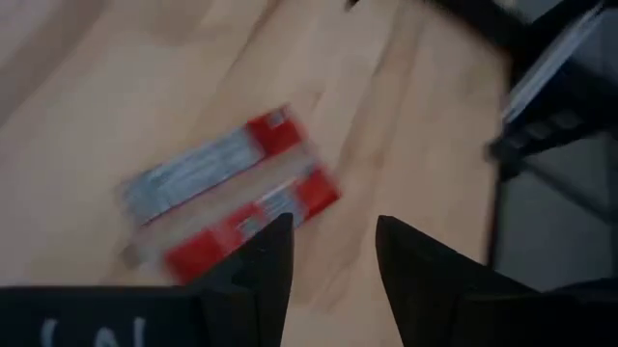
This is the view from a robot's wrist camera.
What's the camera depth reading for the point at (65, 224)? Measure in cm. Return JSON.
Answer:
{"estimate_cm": 21.6}
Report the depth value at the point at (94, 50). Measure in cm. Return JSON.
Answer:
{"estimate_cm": 25.5}
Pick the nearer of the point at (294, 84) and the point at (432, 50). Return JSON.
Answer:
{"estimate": "point at (294, 84)"}
